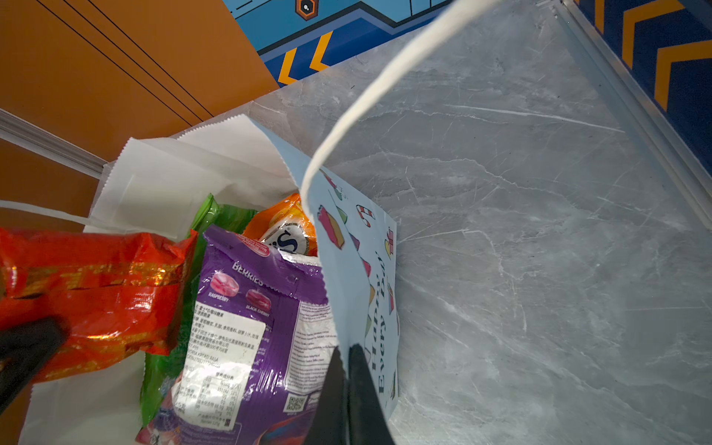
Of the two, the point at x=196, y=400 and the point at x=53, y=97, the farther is the point at x=53, y=97.
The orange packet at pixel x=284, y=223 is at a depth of 8 inches.
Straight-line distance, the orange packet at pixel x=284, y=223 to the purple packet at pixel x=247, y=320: 3 inches.
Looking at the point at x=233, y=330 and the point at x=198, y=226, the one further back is the point at x=198, y=226.
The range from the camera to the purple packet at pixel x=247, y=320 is 6 inches.
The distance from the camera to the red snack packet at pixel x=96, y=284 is 5 inches.
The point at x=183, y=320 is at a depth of 6 inches.
